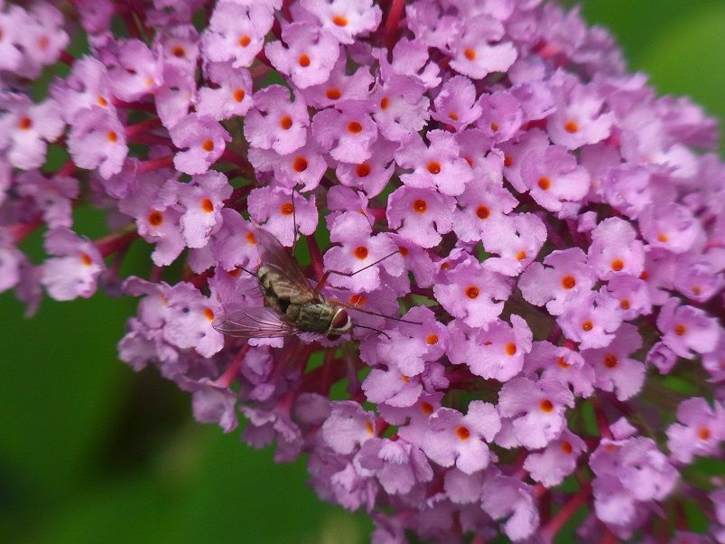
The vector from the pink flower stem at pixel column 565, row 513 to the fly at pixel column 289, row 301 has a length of 0.03 m.
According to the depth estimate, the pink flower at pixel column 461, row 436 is 0.12 m from the camera.
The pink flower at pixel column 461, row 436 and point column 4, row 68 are 0.06 m apart.
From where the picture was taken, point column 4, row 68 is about 0.12 m away.
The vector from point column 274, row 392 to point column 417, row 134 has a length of 0.03 m.
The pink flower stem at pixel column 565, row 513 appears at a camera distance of 0.12 m.
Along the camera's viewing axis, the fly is 0.12 m out.
